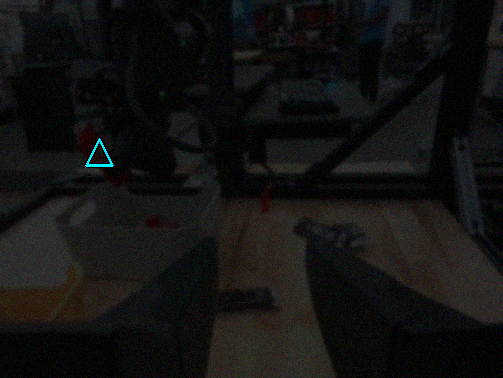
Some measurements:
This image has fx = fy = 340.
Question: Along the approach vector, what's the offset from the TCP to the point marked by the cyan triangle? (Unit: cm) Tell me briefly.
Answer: 25.1 cm ahead.

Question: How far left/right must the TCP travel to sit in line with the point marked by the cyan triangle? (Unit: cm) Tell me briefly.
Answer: About 15.1 cm left.

